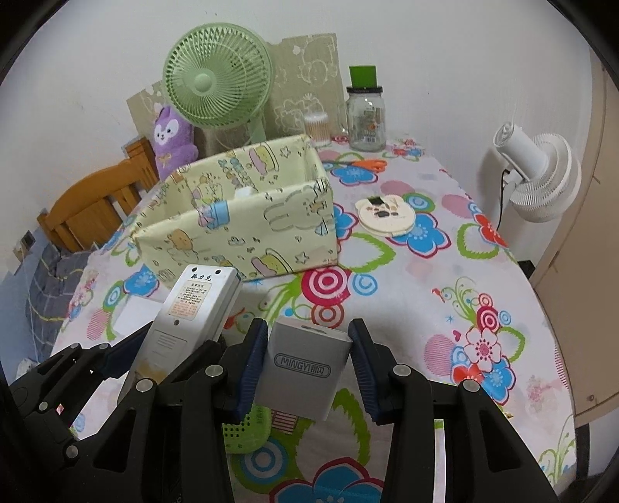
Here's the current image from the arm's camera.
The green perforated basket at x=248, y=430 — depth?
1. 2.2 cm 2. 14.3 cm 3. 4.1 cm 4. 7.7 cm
2. 14.3 cm
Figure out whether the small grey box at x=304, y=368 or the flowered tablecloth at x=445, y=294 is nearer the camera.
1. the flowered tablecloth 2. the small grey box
2. the small grey box
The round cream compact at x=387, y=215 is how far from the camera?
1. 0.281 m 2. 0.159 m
1. 0.281 m
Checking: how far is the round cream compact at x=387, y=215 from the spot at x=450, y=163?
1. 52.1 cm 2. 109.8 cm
1. 52.1 cm
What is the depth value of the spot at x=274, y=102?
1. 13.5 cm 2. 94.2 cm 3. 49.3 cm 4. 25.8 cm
3. 49.3 cm
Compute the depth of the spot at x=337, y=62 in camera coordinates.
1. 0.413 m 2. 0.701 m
1. 0.413 m
